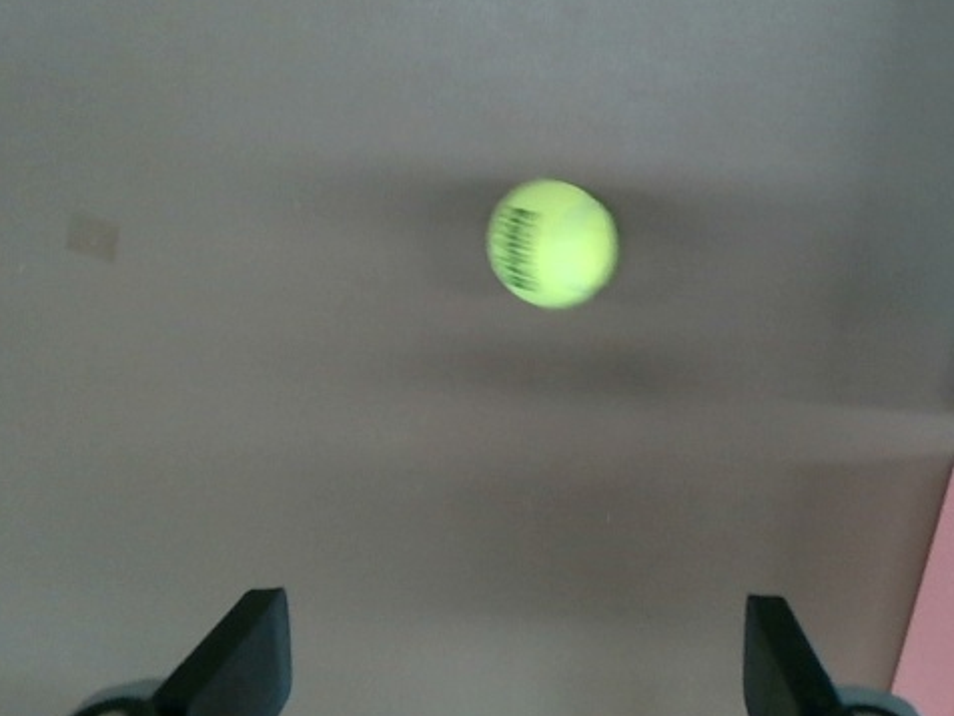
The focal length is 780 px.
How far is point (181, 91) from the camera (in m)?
0.433
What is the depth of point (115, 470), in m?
0.506
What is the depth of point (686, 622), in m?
0.542
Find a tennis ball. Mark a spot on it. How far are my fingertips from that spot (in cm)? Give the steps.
Where the fingertips would meet: at (525, 612), depth ≈ 16.4 cm
Tennis ball: at (552, 235), depth ≈ 38.9 cm
Forward = object depth − fingertip depth = 38.9 − 16.4 = 22.5 cm
Right of the fingertips ≈ -0.1 cm
Down from the fingertips ≈ -10.7 cm
Straight-line distance = √(forward² + right² + down²) = √(22.5² + (-0.1)² + (-10.7)²) = 24.9 cm
